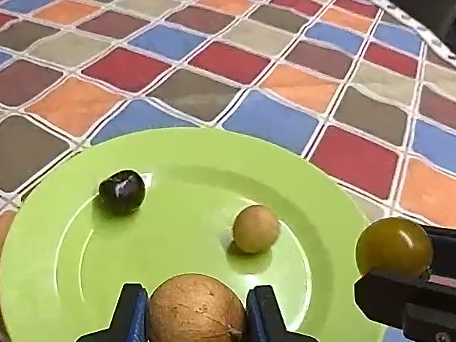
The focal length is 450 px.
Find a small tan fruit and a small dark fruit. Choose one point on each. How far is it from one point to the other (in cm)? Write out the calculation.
Small tan fruit: at (255, 229), depth ≈ 25.4 cm
Small dark fruit: at (122, 191), depth ≈ 26.7 cm
Offset across the image ≈ 8.1 cm
Depth offset = 26.7 - 25.4 = 1.3 cm
Total distance = √(offset across the image² + depth offset²) = √(8.1² + 1.3²) = 8.2 cm
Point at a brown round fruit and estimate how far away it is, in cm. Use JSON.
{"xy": [196, 322], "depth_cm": 10.6}
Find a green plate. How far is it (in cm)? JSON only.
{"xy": [71, 272], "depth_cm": 24.1}
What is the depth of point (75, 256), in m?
0.25
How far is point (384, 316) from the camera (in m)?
0.13
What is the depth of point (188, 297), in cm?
10.9
